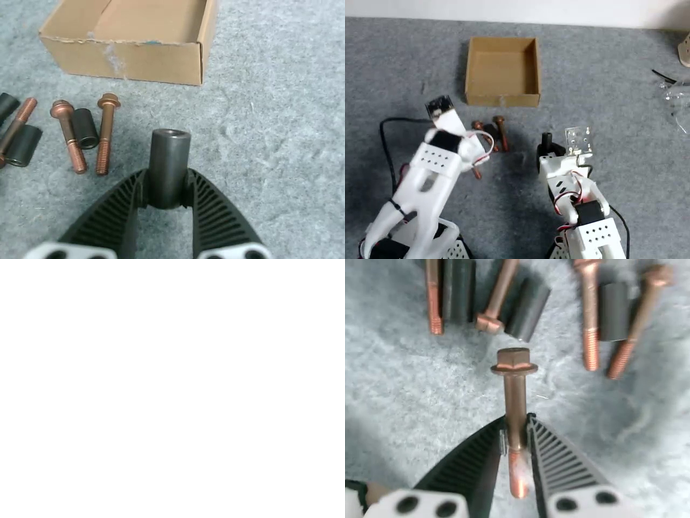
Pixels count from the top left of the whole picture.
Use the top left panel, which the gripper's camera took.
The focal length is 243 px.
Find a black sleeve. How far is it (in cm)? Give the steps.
Location: (168, 158)
Edge pixels: (148, 167), (185, 171)
Size in pixels = √((185 - 148)² + (171 - 167)²) = 37 px
Actual size ≈ 1.9 cm
Distance = focal length × actual size / size in pixels = 243 × 1.9 / 37 = 12.5 cm
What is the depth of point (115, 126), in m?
0.223
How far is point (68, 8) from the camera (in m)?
0.252
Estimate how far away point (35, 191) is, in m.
0.198
